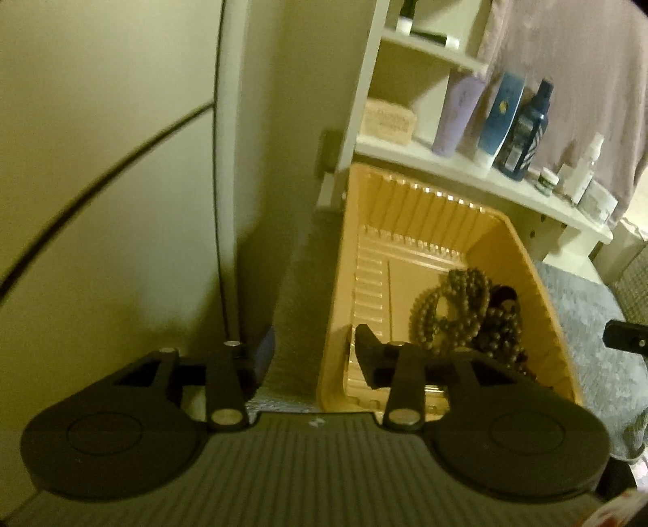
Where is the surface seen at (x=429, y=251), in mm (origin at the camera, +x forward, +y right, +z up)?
(334, 129, 8)

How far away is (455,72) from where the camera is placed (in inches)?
10.49

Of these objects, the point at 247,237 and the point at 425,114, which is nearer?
the point at 425,114

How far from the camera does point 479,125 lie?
0.33 metres

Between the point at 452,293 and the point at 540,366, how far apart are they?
0.387 ft

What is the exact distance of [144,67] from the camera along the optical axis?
0.576ft

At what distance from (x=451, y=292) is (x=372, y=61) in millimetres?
241

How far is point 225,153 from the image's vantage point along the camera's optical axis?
14.80 inches

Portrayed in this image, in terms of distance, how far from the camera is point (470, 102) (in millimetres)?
276

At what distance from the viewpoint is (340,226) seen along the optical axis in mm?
337

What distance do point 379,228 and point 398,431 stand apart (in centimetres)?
29.8

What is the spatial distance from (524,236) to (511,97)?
0.24 metres

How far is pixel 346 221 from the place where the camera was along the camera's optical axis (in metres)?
0.24

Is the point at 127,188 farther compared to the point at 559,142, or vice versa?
the point at 559,142

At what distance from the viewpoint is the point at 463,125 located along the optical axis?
0.30 m

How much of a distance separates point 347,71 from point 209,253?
32.7cm

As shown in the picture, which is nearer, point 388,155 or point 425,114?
point 388,155

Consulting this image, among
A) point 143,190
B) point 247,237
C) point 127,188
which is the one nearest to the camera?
point 127,188

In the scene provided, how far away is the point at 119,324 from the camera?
235mm

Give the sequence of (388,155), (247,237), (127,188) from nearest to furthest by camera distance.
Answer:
(127,188) < (388,155) < (247,237)

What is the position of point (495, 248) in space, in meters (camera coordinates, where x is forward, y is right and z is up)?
(0.312, 0.209, 0.011)

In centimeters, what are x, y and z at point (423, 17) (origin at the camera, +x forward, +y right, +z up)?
(26.0, 12.8, 29.0)

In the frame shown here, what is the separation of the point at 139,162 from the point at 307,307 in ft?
0.65
